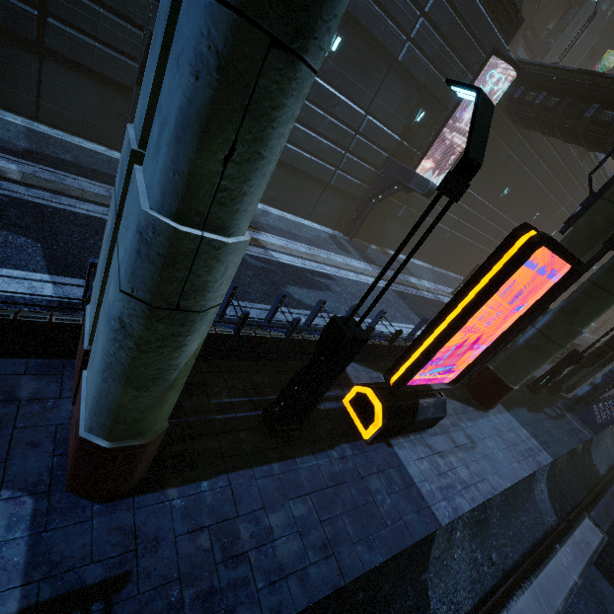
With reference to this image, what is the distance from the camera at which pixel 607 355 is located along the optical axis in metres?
13.5

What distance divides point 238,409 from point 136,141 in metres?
4.38

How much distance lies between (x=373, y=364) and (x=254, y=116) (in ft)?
26.9

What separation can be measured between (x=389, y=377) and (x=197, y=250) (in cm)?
504

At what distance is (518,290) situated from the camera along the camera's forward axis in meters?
9.80

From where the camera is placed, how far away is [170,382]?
2851 mm

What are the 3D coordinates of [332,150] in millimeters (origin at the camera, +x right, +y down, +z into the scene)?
(1251, -7821, 15797)

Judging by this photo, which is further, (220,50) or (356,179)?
(356,179)

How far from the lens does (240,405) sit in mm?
5754

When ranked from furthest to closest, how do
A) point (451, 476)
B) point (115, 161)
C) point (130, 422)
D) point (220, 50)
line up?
point (115, 161), point (451, 476), point (130, 422), point (220, 50)

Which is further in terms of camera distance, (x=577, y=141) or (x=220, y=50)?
(x=577, y=141)

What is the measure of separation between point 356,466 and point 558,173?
2988 centimetres

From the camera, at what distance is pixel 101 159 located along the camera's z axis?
11.0 meters

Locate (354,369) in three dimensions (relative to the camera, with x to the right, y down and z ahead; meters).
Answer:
(1.28, 1.69, 8.51)

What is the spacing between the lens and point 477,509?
6932mm

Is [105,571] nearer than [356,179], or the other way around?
[105,571]

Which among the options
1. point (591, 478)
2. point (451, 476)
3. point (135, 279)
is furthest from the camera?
point (591, 478)

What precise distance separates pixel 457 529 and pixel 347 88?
1654cm

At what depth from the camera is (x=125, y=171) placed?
2774mm

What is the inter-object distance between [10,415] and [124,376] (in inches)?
105

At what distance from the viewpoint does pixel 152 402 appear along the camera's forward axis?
115 inches

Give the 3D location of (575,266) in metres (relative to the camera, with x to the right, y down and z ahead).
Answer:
(4.79, -0.73, 5.66)

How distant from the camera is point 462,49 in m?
15.2
